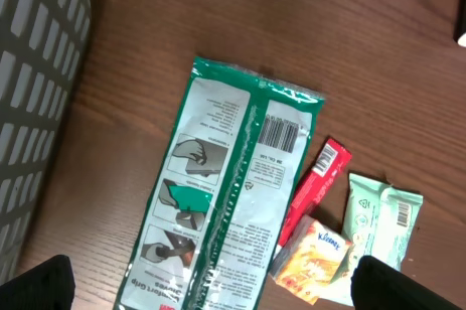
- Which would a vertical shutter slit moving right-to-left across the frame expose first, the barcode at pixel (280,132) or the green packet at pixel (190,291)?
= the barcode
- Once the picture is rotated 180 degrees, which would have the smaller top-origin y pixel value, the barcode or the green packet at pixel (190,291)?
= the green packet
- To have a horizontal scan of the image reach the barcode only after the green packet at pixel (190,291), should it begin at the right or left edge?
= left
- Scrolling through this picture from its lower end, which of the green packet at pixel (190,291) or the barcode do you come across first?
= the green packet
